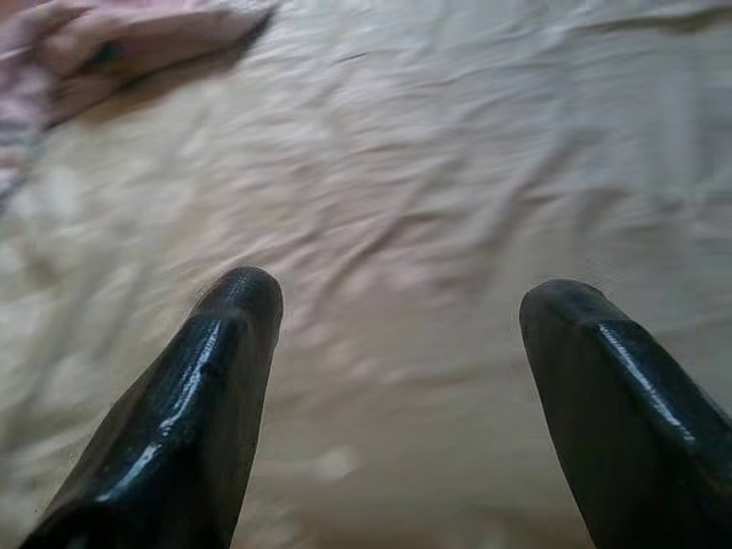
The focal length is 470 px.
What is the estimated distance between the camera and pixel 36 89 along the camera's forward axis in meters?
0.562

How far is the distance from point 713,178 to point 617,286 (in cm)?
15.5

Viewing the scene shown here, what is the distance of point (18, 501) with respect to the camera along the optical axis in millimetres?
300

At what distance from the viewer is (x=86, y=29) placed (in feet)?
1.874

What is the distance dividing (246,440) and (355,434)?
0.235 metres

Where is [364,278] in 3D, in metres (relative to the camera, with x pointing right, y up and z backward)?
(0.000, -0.003, -0.377)

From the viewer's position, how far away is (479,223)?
15.65 inches

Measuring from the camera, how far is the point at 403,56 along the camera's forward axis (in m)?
0.605

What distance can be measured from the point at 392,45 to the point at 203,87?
0.865ft

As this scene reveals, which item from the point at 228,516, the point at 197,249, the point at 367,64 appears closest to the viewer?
the point at 228,516

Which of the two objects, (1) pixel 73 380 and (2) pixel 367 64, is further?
(2) pixel 367 64

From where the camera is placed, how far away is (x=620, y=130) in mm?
453

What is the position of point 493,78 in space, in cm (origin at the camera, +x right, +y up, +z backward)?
(15.5, 23.5, -54.5)

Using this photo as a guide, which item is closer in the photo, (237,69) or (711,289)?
(711,289)

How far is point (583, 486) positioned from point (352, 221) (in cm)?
35.5

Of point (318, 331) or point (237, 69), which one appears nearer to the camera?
point (318, 331)

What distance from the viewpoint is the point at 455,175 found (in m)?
0.442

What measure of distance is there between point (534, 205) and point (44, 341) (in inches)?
16.76

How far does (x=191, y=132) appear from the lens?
1.796 feet

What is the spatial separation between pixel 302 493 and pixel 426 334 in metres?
0.135

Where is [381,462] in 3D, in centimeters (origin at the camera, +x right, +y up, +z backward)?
(1.1, -11.7, -28.6)

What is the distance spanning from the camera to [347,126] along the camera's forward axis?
20.41 inches

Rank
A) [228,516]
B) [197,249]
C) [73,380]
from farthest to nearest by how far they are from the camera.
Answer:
[197,249] > [73,380] > [228,516]
